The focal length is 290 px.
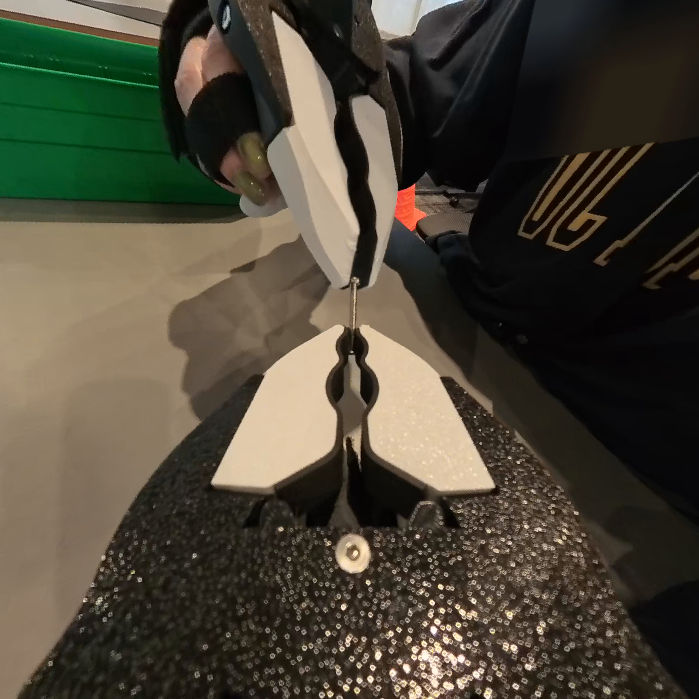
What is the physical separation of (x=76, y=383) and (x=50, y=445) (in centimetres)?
3.8

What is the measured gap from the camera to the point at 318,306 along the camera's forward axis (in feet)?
0.822

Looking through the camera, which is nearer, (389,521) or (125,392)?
(389,521)

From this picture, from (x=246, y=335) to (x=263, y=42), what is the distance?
15.7cm

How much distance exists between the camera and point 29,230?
0.815 feet

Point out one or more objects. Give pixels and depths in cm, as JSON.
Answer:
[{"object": "small nut", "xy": [355, 280], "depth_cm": 12.3}, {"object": "thin metal screw", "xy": [352, 310], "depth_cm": 13.2}, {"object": "beige table", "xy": [94, 340], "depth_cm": 18.9}]

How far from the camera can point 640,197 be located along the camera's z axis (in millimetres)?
144

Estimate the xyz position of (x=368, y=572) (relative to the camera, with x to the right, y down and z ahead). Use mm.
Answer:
(3, 36, 48)

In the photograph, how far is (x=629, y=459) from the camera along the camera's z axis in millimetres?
191

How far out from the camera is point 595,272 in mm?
162

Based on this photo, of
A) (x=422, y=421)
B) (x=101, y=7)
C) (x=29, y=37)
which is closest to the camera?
(x=422, y=421)

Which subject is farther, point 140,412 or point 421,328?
point 421,328

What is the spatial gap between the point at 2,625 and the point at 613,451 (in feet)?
1.046

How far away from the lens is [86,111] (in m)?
0.239

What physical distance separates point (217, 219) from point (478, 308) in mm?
280

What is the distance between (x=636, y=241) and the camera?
14.6 centimetres

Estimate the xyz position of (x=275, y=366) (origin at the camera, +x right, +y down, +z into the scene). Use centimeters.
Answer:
(-2.5, 0.6, 10.0)

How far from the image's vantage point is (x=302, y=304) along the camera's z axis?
24.9 centimetres
